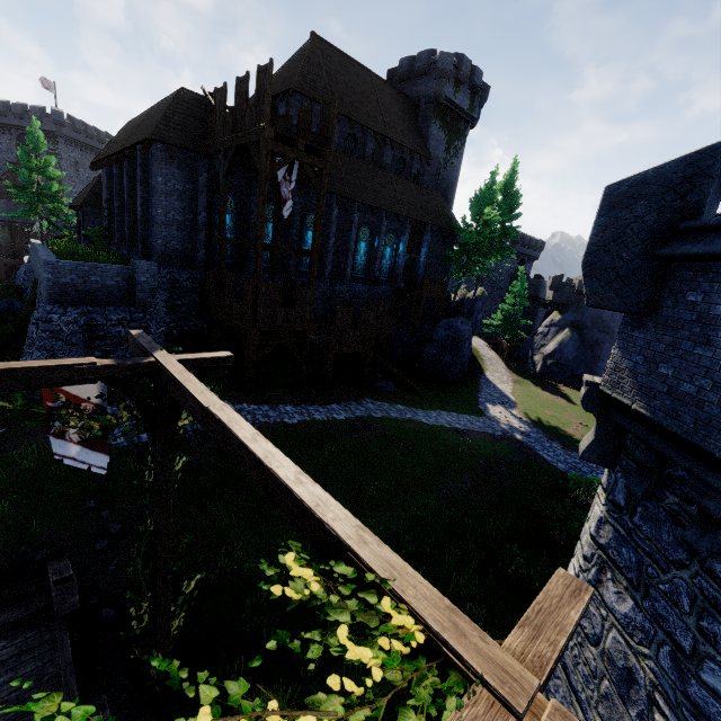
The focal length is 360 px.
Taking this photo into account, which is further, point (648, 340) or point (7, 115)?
point (7, 115)

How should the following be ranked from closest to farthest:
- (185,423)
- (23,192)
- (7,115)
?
(185,423) < (23,192) < (7,115)

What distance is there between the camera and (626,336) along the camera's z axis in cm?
558

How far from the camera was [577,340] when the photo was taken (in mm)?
40406

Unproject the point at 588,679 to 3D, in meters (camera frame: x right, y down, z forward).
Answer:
(3.75, 5.26, 5.93)

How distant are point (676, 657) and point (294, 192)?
2480 cm

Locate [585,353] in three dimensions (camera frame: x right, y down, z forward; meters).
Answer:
(24.90, -0.81, 39.94)

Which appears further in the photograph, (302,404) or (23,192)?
(23,192)

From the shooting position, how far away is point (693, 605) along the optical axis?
14.6 feet

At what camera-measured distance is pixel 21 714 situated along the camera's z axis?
18.2ft

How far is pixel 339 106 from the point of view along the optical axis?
86.8ft

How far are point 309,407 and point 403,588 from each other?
15.5 m

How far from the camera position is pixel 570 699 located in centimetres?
627

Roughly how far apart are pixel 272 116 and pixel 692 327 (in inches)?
1225

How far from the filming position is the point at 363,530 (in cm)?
283

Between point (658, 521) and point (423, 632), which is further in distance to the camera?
point (658, 521)

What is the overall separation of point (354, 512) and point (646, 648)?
10066mm

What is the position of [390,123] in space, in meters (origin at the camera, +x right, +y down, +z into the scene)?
(2.55, -20.23, 30.75)

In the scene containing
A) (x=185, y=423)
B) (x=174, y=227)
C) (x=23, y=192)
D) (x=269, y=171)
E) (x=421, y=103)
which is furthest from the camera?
(x=421, y=103)

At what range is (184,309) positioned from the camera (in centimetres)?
1972

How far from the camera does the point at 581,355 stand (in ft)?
131

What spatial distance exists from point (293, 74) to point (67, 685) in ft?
102

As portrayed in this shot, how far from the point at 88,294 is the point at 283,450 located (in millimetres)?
11882
